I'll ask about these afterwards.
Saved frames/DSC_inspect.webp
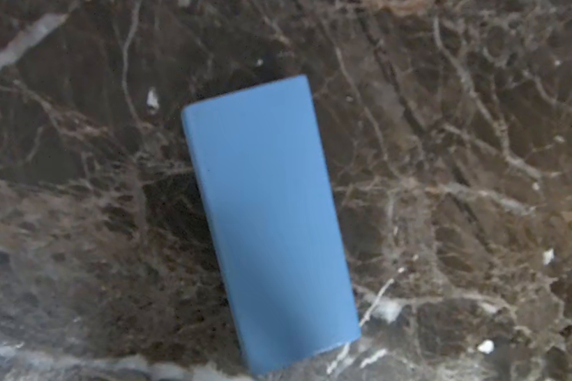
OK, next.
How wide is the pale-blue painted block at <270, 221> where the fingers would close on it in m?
0.029 m

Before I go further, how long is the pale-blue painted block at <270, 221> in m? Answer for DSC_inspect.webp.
0.060 m

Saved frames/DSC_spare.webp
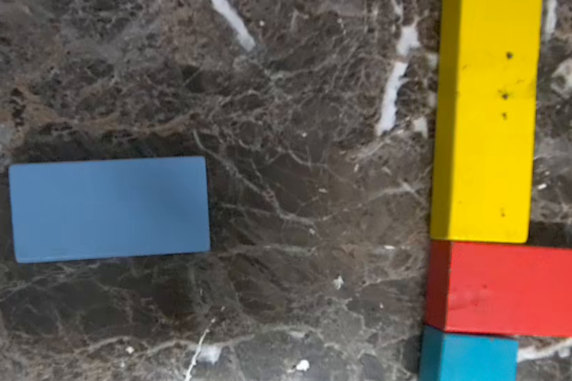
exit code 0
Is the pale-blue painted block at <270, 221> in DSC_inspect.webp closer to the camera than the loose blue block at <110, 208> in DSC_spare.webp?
yes

